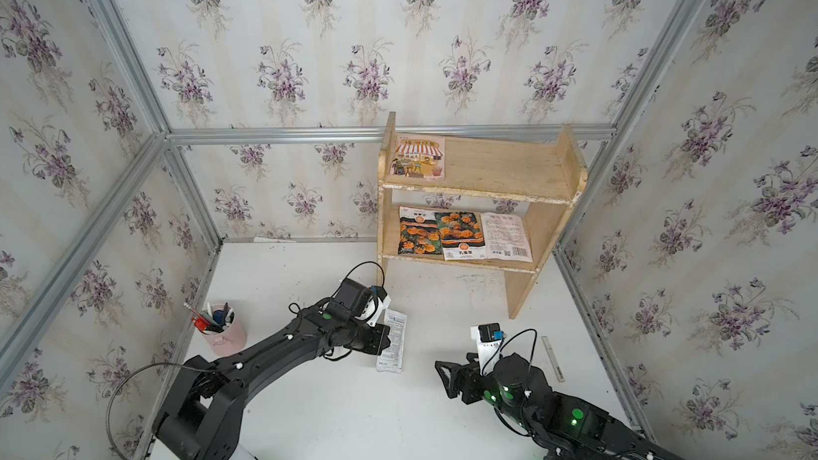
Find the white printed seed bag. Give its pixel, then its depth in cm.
(505, 237), 93.2 cm
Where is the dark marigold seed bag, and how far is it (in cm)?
(419, 232), 94.2 cm
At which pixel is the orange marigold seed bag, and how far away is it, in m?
(462, 237), 0.940 m
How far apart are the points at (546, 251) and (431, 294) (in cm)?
36.7
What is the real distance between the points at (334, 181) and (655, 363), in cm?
99.2
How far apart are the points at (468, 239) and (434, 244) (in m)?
0.092
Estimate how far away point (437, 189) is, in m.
0.730
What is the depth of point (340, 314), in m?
0.678
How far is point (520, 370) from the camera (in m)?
0.552
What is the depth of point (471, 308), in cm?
106.1
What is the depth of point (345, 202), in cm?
115.7
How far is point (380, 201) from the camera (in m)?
0.776
